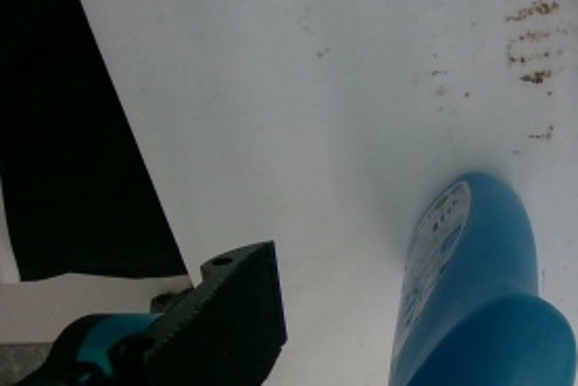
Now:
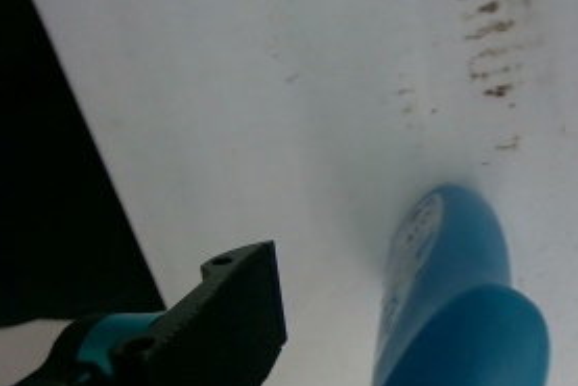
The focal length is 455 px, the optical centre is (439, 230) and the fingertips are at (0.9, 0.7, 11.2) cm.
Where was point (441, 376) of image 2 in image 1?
out of view
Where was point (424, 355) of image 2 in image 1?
[449, 365]
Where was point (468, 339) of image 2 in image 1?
[494, 351]
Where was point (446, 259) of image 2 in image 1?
[473, 258]
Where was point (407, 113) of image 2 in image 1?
[440, 96]
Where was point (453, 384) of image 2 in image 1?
out of view
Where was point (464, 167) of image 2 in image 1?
[494, 155]
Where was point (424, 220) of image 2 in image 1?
[451, 209]
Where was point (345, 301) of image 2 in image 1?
[364, 282]
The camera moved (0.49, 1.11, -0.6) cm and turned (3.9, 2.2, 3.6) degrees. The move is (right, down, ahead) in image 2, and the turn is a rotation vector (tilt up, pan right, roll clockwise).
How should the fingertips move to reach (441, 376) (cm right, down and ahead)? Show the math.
In image 1: out of view, so can't triangulate
Depth by eye ≈ 13.5 cm
Right of the camera = (x - centre x) × depth / focal length = (441 - 439) × 13.5 / 455 = 0.1 cm
Down from the camera = (y - centre y) × depth / focal length = (376 - 230) × 13.5 / 455 = 4.3 cm
Offset = (right, down, depth) - fingertips = (0.1, 4.3, 13.5) - (0.9, 0.7, 11.2) = (-0.8, 3.6, 2.3) cm
Would closing now pinch that exact spot? no
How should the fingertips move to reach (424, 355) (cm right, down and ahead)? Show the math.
In image 1: (449, 365)
Lens distortion: small
Without the rotation = (449, 365) rotated by (-3.9, -2.2, -3.6) degrees = (441, 399)
Parallax in y = 399 - 355 = 44 px
Pixels from centre = 399 - 230 = 169 px
Depth = (focal length × move down - pixels from centre × move ahead) / parallax = (455 × 1.11 - 169 × (-0.6)) / 44 = (505.05 - (-101.4)) / 44 = 606.45 / 44 = 13.8 cm
Right of the camera = (x - centre x) × depth / focal length = (424 - 439) × 13.8 / 455 = -0.5 cm
Down from the camera = (y - centre y) × depth / focal length = (355 - 230) × 13.8 / 455 = 3.8 cm
Offset = (right, down, depth) - fingertips = (-0.5, 3.8, 13.8) - (0.9, 0.7, 11.2) = (-1.4, 3.1, 2.6) cm
Would closing now pinch that exact spot? no
